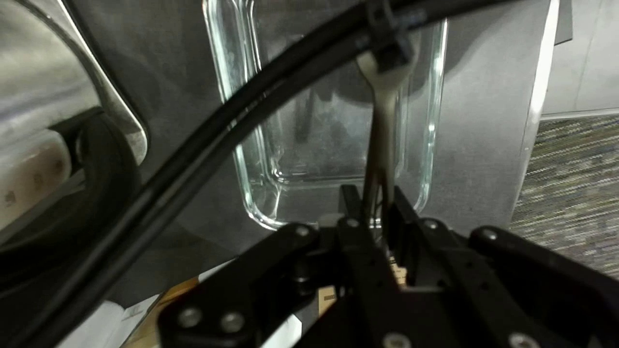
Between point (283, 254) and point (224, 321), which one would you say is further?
point (283, 254)

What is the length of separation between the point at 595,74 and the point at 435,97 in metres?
1.196

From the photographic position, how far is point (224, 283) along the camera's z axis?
93mm

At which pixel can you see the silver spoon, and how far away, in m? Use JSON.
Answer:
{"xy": [383, 121], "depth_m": 0.151}

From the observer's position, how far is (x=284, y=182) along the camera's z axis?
1.001ft

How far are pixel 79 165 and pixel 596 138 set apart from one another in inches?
60.05

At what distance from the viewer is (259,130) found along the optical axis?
0.903 ft

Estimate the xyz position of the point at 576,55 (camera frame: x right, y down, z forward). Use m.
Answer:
(0.818, -0.365, 1.091)

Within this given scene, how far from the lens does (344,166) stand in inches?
11.61

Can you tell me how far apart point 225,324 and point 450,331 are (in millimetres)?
53

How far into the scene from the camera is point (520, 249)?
0.112m

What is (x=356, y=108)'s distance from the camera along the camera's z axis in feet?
0.891

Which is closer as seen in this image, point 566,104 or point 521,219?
point 566,104

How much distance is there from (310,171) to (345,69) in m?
0.088

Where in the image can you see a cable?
(270,97)

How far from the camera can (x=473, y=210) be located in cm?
31.2

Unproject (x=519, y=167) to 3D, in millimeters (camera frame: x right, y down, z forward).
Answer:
(171, -6, 289)

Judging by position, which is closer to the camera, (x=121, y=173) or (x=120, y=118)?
(x=121, y=173)

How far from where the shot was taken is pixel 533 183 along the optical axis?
1.331 m
